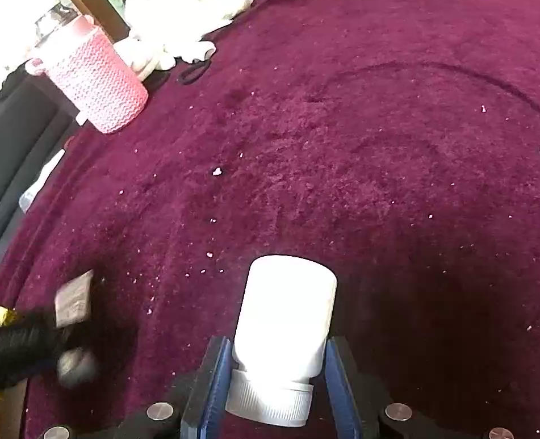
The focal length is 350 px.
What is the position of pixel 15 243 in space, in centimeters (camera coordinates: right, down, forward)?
(-32.3, 1.9, 35.7)

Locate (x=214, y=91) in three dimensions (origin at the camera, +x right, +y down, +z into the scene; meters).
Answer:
(-0.055, -0.129, 0.331)

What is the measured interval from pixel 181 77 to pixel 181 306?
0.998 feet

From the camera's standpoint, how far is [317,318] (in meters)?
0.12

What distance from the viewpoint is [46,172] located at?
0.95 m

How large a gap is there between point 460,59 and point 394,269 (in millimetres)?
186

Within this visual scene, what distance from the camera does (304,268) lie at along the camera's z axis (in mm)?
125

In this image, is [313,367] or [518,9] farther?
[518,9]

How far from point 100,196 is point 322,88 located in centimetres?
22.3

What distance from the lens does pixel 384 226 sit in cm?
16.7

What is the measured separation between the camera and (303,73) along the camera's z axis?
283 millimetres

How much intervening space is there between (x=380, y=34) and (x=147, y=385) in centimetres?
33.1

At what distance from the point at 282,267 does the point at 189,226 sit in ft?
0.38

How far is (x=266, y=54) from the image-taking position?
0.34 metres

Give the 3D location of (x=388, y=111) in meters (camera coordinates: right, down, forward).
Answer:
(0.077, -0.073, 0.215)

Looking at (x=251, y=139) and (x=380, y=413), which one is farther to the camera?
(x=251, y=139)

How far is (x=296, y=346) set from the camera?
0.374 ft

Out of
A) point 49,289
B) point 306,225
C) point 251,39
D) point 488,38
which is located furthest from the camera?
point 251,39

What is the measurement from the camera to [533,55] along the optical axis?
0.640ft

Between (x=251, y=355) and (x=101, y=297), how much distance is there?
160 millimetres

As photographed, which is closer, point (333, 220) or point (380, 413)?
point (380, 413)

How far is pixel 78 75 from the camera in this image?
318 mm

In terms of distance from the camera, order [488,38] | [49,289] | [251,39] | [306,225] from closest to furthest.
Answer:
[306,225], [488,38], [49,289], [251,39]
